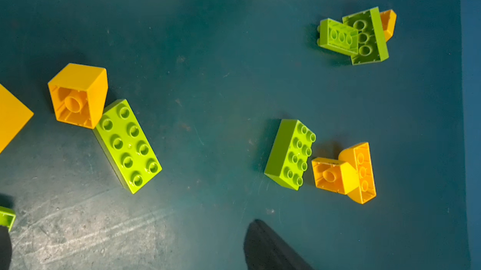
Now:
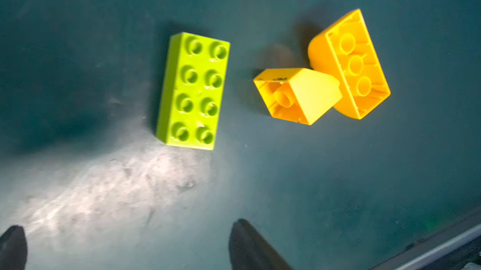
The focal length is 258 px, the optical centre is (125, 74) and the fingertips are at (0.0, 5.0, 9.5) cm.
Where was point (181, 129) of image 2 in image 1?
[288, 171]
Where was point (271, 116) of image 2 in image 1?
[315, 185]
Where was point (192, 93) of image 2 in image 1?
[296, 153]
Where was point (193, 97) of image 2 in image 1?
[296, 155]
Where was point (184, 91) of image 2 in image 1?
[292, 151]
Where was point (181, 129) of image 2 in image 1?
[289, 171]
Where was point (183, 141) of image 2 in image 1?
[287, 178]
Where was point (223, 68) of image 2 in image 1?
[310, 146]
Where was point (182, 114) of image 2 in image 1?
[290, 163]
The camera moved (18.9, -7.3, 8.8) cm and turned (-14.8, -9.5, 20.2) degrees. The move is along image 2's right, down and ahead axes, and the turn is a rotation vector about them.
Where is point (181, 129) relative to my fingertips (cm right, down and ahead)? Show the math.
Same point in image 1: (288, 171)
Lens distortion: small
Without the rotation = (288, 171) rotated by (14.8, 9.5, -20.2) degrees = (363, 35)
Disparity in x = 363 - 181 = 182 px
Pixels from centre = 363 - 125 = 238 px
Depth = (focal length * move right - pixels from centre * move ahead) / disparity = (258 * 18.9 - 238 * 8.8) / 182 = (4876.2 - 2094.4) / 182 = 2781.8 / 182 = 15.3 cm
Right of the camera ≈ 3.3 cm
Down from the camera ≈ 3.1 cm
From the fingertips = (right, down, depth) - fingertips = (3.3, 3.1, 15.3) - (0.0, 5.0, 9.5) = (3.3, -1.9, 5.8) cm
Between the fingers? no
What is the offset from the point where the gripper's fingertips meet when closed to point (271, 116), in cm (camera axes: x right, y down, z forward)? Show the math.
Same point in image 1: (315, 185)
Lens distortion: small
Without the rotation = (315, 185) rotated by (14.8, 9.5, -20.2) degrees = (399, 39)
Disparity in x = 399 - 271 = 128 px
Pixels from centre = 399 - 125 = 274 px
Depth = (focal length * move right - pixels from centre * move ahead) / disparity = (258 * 18.9 - 274 * 8.8) / 128 = (4876.2 - 2411.2) / 128 = 2465 / 128 = 19.3 cm
Right of the camera ≈ 10.9 cm
Down from the camera ≈ 2.9 cm
From the fingertips = (right, down, depth) - fingertips = (10.9, 2.9, 19.3) - (0.0, 5.0, 9.5) = (10.9, -2.1, 9.8) cm
Between the fingers? no
